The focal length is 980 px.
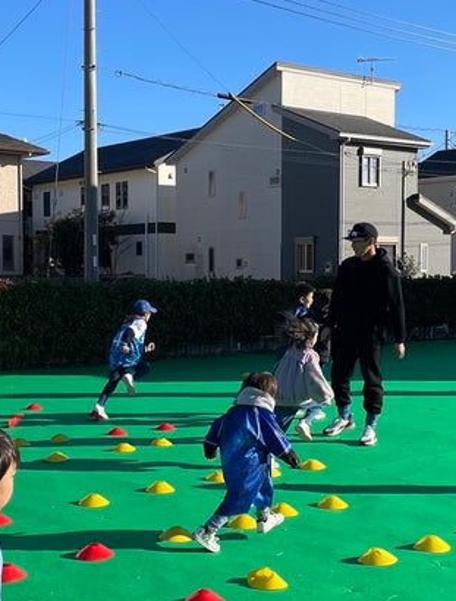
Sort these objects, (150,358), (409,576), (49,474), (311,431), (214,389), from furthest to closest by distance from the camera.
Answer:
1. (150,358)
2. (214,389)
3. (311,431)
4. (49,474)
5. (409,576)

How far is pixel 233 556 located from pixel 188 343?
14.7 metres

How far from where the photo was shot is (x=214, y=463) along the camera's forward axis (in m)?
8.96

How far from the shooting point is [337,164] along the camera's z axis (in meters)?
36.9

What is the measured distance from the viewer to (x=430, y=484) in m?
7.95

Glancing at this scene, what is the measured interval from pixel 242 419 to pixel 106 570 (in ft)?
4.20

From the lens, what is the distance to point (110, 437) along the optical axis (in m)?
10.5

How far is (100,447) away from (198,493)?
240 centimetres

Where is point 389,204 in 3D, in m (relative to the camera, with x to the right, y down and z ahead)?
(6.25, -3.72, 37.89)

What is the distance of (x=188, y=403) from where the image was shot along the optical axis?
1329 cm

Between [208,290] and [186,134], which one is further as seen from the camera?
[186,134]

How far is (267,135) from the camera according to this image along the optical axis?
1574 inches

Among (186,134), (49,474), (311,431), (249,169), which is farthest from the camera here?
(186,134)

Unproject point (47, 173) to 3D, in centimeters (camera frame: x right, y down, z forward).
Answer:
(-1021, -719, 5662)

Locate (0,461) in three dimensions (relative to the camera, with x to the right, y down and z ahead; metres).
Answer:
(-0.66, 0.47, 2.87)

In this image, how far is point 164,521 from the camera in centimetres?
683

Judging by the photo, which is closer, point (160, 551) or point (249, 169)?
point (160, 551)

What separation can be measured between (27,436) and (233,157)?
3258 centimetres

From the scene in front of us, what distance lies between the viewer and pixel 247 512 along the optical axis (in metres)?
6.25

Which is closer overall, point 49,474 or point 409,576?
point 409,576

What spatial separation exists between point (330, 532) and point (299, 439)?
3.68m

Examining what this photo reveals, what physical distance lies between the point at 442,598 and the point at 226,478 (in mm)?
1643

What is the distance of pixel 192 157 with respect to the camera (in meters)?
44.9
